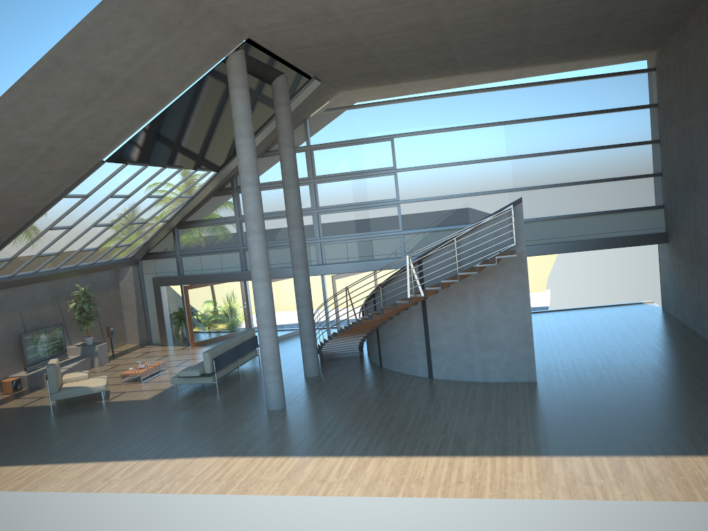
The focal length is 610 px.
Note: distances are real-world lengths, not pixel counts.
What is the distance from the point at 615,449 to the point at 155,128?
10.1 m

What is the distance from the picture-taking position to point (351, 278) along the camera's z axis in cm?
1832

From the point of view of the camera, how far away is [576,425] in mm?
9619

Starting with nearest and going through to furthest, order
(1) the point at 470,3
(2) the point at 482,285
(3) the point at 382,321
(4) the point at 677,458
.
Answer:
(4) the point at 677,458
(1) the point at 470,3
(2) the point at 482,285
(3) the point at 382,321

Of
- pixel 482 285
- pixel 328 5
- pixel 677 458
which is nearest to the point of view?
pixel 677 458

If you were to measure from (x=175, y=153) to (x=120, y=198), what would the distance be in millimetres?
1832

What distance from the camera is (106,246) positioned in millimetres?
17339

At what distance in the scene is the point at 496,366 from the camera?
12.3 m

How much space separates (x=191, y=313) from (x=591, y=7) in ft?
45.7

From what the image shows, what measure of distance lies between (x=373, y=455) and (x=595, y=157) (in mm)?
11530

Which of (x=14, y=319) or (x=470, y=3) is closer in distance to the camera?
(x=470, y=3)

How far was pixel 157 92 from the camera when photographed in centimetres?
1120

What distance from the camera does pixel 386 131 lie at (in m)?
17.4

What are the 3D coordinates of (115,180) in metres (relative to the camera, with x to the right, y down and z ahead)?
(-5.27, -1.88, 13.51)

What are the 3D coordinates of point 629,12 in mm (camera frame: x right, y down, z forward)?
(5567, -5120, 12390)

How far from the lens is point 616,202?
17005 millimetres

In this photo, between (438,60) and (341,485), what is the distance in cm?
1047

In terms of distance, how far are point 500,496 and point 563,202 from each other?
1131 centimetres

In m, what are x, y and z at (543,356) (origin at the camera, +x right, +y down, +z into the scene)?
(4.31, 2.07, 13.93)

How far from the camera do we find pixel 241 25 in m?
10.7

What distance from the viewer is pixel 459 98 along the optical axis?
672 inches

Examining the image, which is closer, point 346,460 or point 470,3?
point 346,460

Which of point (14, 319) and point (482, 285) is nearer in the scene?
point (482, 285)
